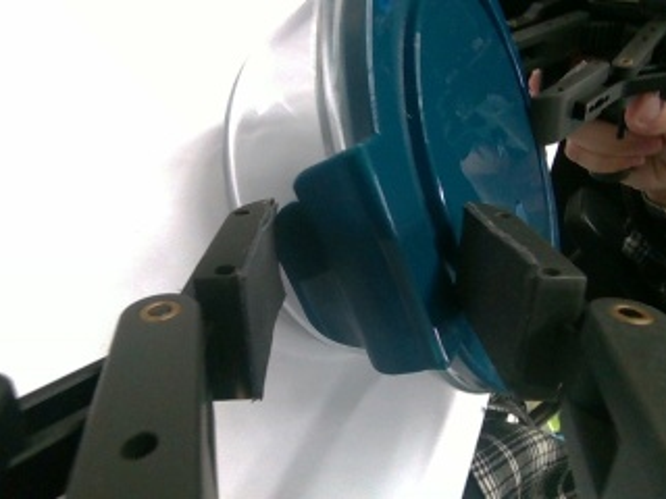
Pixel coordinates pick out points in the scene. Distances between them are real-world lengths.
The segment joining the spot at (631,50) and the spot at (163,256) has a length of 20 cm.
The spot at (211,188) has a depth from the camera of 16 cm.
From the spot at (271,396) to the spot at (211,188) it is 7 cm.
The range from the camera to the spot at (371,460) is 16 cm.
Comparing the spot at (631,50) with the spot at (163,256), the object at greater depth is the spot at (631,50).
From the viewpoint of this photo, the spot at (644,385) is 5 cm away.
